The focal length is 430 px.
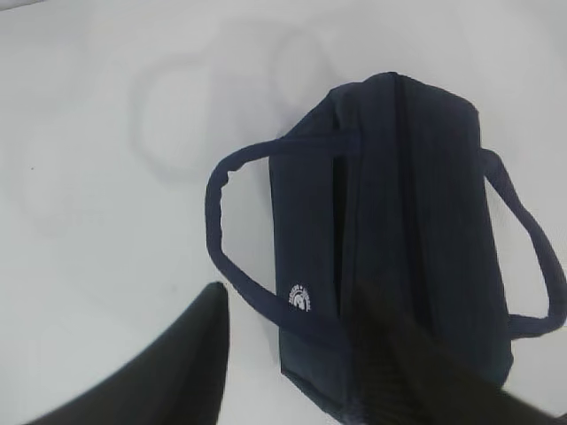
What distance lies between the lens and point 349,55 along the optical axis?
0.454 m

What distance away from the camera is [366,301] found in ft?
0.340

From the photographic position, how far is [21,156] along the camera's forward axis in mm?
383

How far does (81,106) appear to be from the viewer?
39.8 cm

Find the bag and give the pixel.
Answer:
[416,222]

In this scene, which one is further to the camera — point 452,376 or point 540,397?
point 540,397

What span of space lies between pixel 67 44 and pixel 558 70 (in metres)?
0.516

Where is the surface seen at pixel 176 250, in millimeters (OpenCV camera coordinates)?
(-97, 47, 395)

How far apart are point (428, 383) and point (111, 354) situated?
36.1 cm

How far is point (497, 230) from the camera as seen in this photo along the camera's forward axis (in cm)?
45.2

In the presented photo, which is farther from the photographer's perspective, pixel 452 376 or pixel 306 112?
pixel 306 112

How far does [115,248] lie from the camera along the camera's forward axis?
1.267ft

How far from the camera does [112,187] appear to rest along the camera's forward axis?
392 mm

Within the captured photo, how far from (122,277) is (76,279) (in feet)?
0.123

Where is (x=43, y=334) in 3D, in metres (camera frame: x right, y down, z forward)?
(-0.200, 0.114, 0.367)

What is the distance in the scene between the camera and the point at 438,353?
83mm

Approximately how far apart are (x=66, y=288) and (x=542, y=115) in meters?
0.509

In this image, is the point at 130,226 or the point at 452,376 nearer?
the point at 452,376
